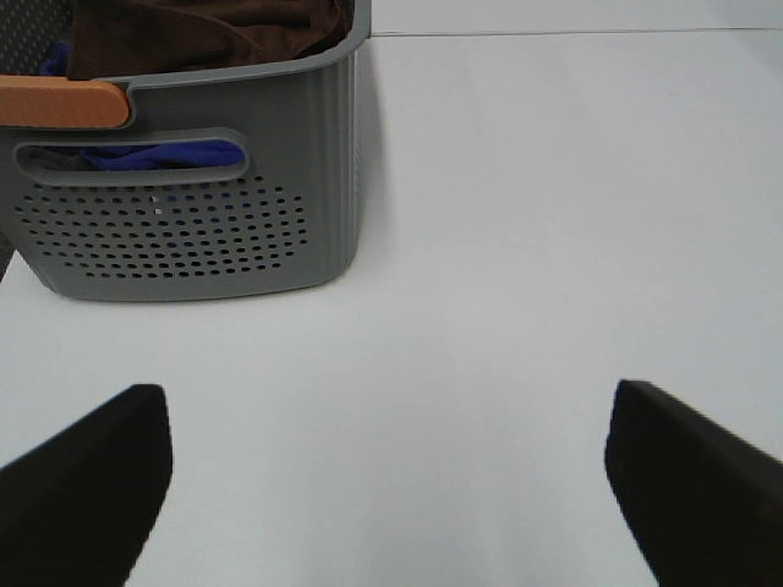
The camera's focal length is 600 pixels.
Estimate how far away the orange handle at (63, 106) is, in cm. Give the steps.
Physical size ≈ 2.6 cm
Opposite edges: (63, 129), (65, 77)
Size in pixels = √((65 - 63)² + (129 - 77)²) = 52 px
Distance from the camera = focal length · physical size / size in pixels = 600 · 2.6 / 52 = 30.0 cm
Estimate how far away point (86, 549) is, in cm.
9.0
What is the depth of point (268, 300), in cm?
44.9
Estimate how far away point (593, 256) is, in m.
0.481
